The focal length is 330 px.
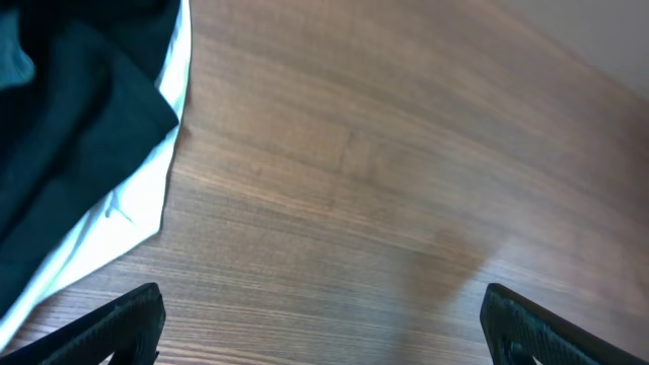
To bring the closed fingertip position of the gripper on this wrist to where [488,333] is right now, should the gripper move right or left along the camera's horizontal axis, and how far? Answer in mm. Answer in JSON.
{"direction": "right", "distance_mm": 47}

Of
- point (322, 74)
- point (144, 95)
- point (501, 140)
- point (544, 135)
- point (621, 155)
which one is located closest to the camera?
point (144, 95)

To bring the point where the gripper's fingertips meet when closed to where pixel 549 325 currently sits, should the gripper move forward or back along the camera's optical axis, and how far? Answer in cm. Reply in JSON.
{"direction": "back", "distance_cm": 2.7}

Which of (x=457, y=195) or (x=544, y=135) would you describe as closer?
(x=457, y=195)

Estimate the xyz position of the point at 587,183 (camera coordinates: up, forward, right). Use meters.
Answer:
(0.001, 0.491, 0.395)

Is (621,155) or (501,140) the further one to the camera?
(621,155)

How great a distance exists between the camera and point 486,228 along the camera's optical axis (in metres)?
0.392

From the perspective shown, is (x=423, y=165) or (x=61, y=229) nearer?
(x=61, y=229)

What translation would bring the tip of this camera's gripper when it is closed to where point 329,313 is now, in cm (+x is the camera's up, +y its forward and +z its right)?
(-8.4, 20.2, 0.4)

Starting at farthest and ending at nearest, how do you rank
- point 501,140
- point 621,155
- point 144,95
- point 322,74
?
1. point 621,155
2. point 501,140
3. point 322,74
4. point 144,95

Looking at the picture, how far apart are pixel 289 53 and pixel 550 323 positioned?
319mm

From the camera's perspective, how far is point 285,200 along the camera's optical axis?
11.85 inches

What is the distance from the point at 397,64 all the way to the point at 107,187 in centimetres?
31.7

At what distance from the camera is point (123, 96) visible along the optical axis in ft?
0.764

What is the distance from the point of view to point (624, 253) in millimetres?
495

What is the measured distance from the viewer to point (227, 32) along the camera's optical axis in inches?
12.17

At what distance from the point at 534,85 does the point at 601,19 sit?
124 millimetres

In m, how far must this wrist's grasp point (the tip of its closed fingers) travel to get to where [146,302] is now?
0.047

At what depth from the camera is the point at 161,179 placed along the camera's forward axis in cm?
25.8

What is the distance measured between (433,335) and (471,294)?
6.7 centimetres

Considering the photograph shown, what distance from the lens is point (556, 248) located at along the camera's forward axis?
435mm

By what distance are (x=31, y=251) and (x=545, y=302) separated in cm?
51.6

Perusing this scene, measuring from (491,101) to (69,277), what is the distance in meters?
0.484

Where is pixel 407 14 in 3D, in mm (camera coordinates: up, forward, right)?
(210, 407, 102)

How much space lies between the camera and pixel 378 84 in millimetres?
368

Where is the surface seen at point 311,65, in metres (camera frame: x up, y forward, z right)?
(0.122, 0.339, -0.014)

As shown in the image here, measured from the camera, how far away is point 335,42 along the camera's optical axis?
14.01 inches
